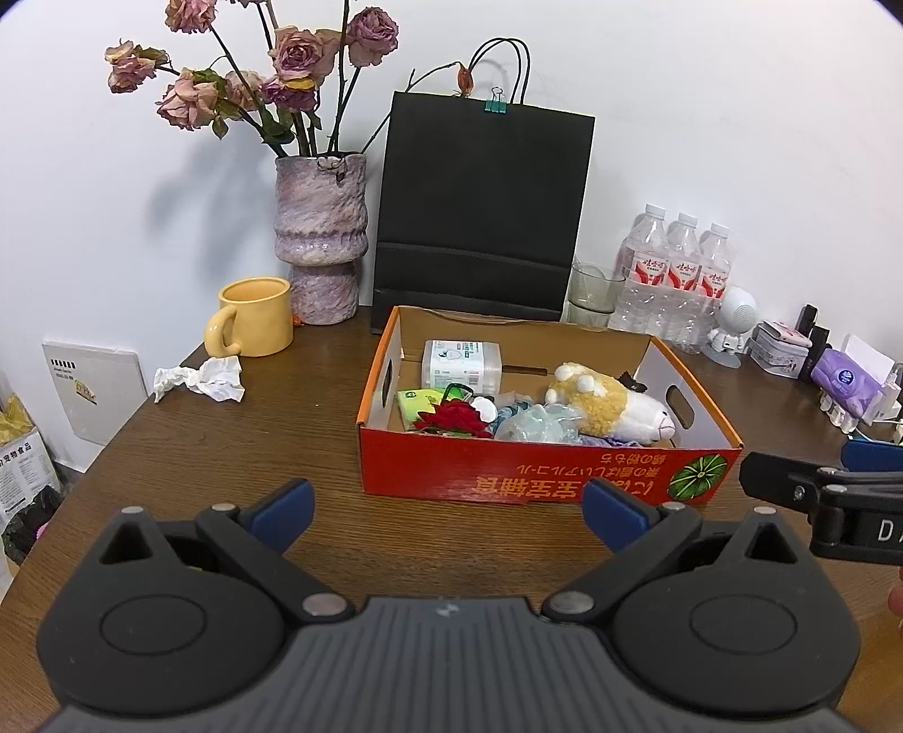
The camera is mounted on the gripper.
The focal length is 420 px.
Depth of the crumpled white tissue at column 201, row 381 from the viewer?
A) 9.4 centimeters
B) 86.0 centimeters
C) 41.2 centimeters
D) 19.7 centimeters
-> C
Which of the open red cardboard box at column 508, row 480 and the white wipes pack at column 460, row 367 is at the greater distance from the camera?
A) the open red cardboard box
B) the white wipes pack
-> B
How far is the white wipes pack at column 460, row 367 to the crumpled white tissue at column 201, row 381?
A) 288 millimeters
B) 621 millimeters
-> A
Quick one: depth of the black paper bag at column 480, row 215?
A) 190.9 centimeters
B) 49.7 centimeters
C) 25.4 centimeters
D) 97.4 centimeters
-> B
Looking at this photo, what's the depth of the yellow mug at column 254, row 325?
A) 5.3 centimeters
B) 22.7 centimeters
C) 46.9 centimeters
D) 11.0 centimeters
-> C
